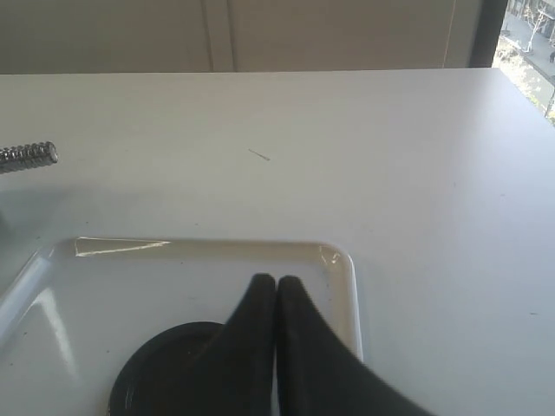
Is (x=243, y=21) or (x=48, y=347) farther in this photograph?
(x=243, y=21)

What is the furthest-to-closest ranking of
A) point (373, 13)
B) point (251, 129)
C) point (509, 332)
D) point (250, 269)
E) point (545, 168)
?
point (373, 13), point (251, 129), point (545, 168), point (250, 269), point (509, 332)

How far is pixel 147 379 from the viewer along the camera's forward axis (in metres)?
0.257

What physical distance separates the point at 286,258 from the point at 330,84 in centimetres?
38.3

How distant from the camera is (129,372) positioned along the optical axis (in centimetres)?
25.8

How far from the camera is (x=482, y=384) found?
0.820 ft

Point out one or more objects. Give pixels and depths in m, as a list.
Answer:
- plate (160,373): 0.261 m
- tray (342,261): 0.339 m

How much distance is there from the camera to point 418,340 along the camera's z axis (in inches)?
10.90

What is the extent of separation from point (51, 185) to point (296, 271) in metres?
0.299

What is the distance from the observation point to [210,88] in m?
0.677

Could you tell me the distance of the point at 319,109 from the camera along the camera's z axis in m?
0.583

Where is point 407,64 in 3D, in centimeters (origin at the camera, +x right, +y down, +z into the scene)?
(23.9, -22.8, 78.5)

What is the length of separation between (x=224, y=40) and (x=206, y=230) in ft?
1.596

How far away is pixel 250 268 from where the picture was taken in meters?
0.341

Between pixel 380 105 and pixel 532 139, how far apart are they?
0.607 ft

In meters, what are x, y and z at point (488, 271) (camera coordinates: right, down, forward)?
(0.158, 0.061, 0.322)

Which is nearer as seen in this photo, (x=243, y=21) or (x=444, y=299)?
(x=444, y=299)

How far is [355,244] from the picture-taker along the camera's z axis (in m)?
0.355
